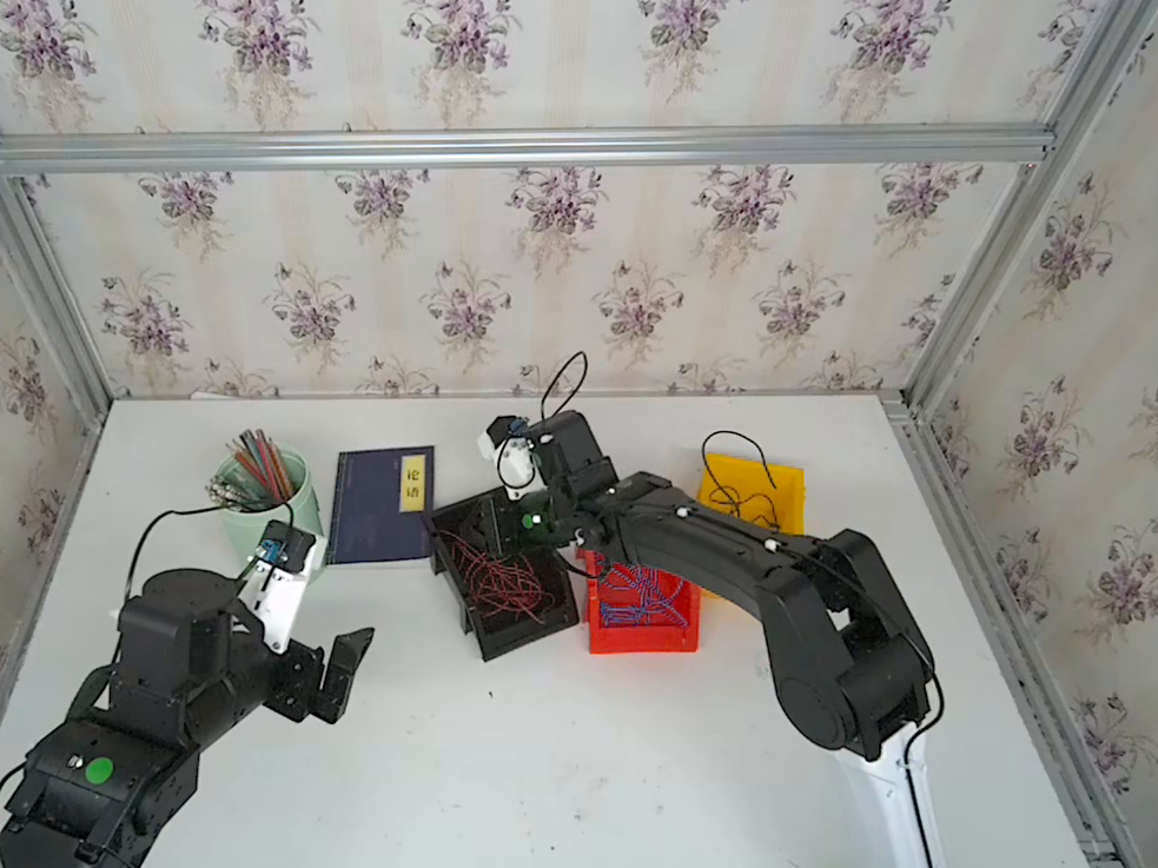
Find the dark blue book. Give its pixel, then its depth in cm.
(384, 502), 109.5 cm
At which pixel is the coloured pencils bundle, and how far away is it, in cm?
(256, 474), 97.7 cm
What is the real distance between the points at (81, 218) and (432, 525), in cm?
57.7
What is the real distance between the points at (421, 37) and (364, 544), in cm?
57.3
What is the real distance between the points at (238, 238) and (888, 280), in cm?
84.9
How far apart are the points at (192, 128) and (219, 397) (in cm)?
39.6
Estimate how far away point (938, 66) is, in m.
0.927
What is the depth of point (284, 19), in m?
0.893
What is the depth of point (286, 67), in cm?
93.0
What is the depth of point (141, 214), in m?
1.060
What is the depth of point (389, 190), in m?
1.045
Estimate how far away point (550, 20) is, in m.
0.902
